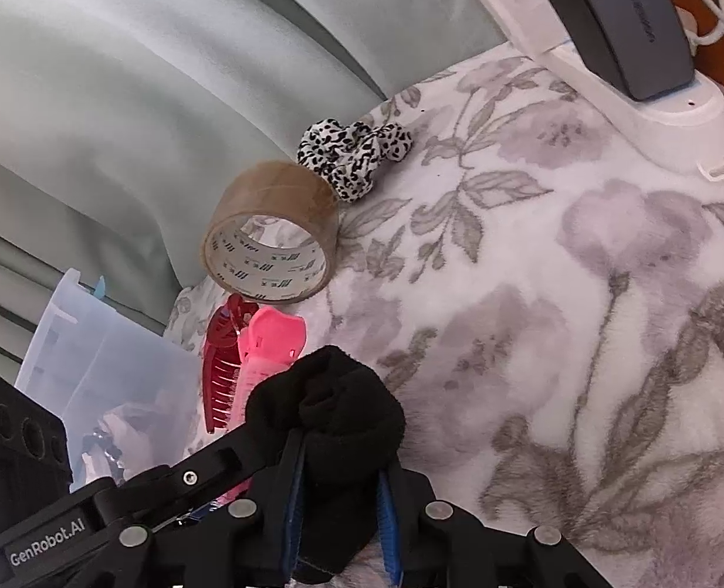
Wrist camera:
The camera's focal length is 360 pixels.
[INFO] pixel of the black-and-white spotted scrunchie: <353, 156>
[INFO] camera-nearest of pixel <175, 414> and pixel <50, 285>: pixel <175, 414>
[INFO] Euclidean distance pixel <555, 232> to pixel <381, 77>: 229 mm
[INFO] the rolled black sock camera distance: 111 mm
